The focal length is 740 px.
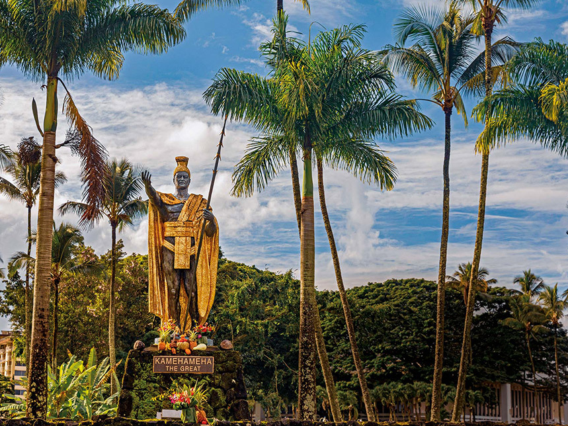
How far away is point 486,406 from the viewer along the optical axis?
117 feet

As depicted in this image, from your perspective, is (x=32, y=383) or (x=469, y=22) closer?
(x=32, y=383)

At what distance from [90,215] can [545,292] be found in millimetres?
31601

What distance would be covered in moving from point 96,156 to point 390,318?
22489 mm

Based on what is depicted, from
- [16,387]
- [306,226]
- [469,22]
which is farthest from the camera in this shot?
[16,387]

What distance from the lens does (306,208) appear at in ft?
54.4

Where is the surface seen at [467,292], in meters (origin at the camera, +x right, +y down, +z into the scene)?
(8.73, 3.78, 35.22)

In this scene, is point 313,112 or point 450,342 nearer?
point 313,112

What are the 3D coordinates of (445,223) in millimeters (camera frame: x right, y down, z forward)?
(4657, 296, 21399)

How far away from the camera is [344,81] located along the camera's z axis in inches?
682

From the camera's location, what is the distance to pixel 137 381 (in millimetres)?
13934

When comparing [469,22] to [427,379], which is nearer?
[469,22]

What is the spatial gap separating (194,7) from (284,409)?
23.6 meters

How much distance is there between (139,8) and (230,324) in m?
17.4

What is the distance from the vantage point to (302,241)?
653 inches

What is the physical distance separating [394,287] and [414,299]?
2.26 m

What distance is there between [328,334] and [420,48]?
57.9 feet

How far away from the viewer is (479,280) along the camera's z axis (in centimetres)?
3911

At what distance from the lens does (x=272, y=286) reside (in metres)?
33.3

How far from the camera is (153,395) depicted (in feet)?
44.9

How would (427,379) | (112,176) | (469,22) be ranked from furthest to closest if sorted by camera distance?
(427,379)
(112,176)
(469,22)

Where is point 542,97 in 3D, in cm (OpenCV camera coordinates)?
(629, -281, 1809)

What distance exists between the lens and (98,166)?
16.1 metres
